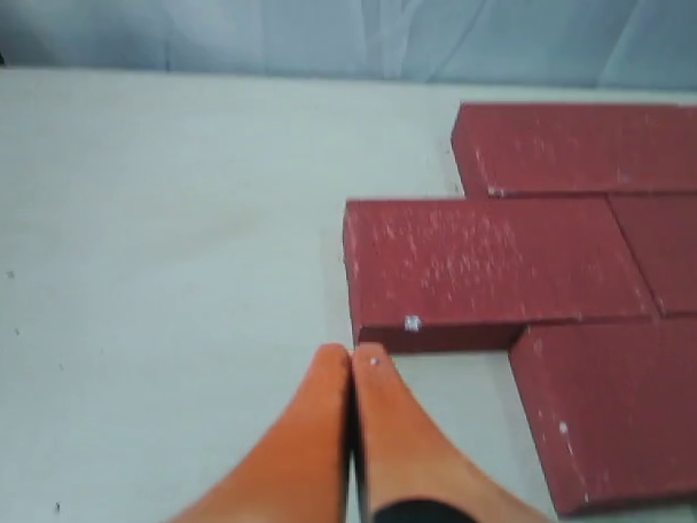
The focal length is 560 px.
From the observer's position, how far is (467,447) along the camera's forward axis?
0.42 meters

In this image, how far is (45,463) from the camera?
0.39 m

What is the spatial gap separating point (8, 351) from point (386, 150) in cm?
38.2

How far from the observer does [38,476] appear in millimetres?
385

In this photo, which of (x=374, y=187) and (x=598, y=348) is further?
(x=374, y=187)

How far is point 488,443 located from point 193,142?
0.39m

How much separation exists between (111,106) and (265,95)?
160 millimetres

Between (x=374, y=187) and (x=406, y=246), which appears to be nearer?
(x=406, y=246)

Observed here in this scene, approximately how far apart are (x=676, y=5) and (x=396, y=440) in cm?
69.0

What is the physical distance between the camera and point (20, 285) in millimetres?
462

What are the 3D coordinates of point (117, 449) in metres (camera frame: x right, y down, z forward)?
(-0.160, 0.130, 0.400)

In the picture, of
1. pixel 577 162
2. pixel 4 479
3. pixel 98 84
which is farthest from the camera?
pixel 98 84

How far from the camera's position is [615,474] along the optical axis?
0.38 m

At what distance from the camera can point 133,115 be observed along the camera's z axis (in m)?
0.58

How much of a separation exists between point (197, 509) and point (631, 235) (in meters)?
0.50

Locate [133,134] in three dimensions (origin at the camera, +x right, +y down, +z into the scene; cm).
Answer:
(-21.6, -12.8, 56.5)

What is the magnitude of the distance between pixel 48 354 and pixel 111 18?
1.171 feet

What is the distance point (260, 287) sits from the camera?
482 millimetres

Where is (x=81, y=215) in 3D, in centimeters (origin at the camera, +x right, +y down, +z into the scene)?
(-23.8, -4.2, 50.5)

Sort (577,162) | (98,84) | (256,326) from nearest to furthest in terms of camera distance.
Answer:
(256,326) < (577,162) < (98,84)

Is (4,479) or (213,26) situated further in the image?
(213,26)

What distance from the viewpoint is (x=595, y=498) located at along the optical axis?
0.37 meters

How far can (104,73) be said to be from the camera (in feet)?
2.00
